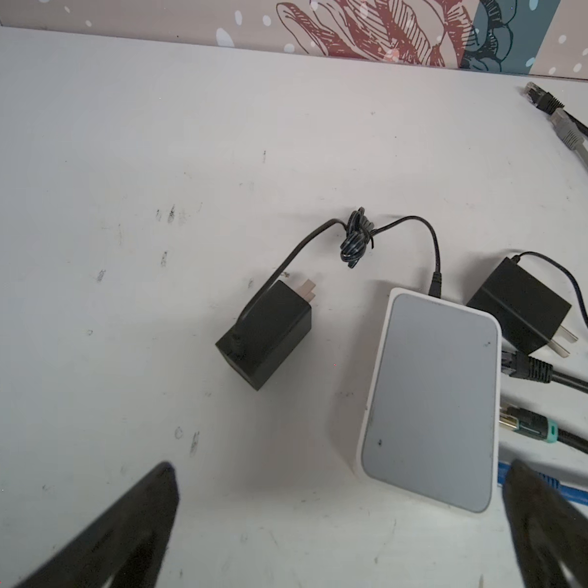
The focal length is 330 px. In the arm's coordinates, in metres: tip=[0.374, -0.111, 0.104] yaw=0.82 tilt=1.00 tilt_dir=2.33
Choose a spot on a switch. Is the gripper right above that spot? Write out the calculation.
Switch: at (429, 397)
Spot straight below the gripper: (319, 487)
Gap right in the image ≈ 0.059 m
Gap up in the image ≈ 0.039 m
Image right, in the arm's axes = (cos(yaw), sin(yaw)) = (cos(0.82), sin(0.82)) = (0.682, 0.731)
Image up, in the arm's axes = (-sin(yaw), cos(yaw)) = (-0.731, 0.682)
Move = gap right · image right + gap up · image up = 0.059 · (0.682, 0.731) + 0.039 · (-0.731, 0.682) = (0.012, 0.070) m
New position = tip + move = (0.374, -0.111) + (0.012, 0.070) = (0.386, -0.041) m
Length of the move = √(0.012² + 0.070²) = 0.071 m
Lined up (within 0.02 m)? 0.071 ≥ 0.02, so no
